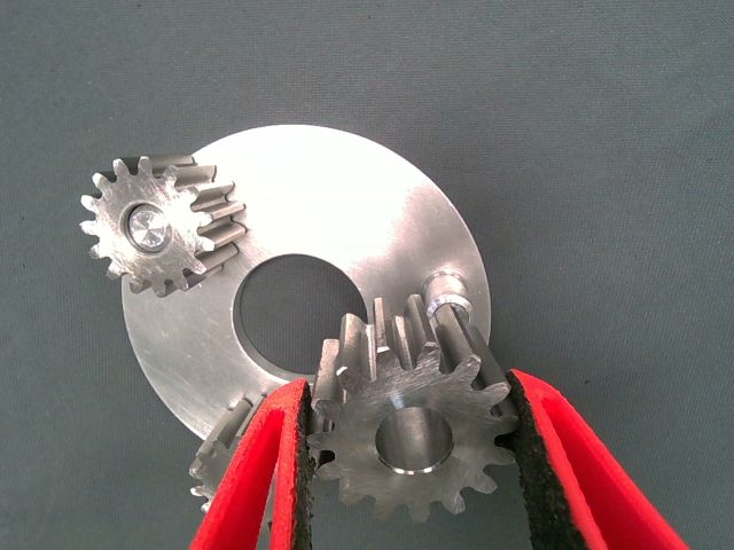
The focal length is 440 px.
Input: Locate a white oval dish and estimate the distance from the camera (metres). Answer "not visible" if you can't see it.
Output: not visible
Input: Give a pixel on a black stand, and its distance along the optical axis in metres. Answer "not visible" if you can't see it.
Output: not visible
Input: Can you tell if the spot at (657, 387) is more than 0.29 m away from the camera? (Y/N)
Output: N
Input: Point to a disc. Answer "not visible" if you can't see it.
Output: (344, 206)
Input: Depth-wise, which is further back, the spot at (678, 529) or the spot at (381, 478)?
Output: spot at (678, 529)
